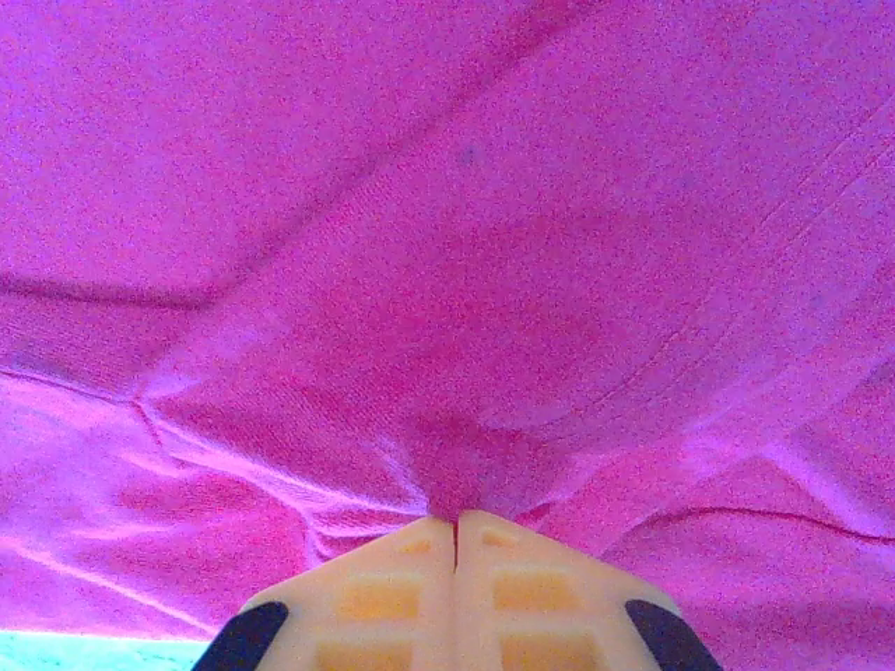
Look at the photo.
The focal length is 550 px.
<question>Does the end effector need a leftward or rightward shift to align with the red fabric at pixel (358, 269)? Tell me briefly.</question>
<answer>Left, no doubt.</answer>
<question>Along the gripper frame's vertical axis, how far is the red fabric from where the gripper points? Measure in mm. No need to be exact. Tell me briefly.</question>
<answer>About 42 millimeters up.</answer>
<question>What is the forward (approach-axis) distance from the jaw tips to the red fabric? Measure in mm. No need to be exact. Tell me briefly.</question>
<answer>Looks like 21 millimeters.</answer>
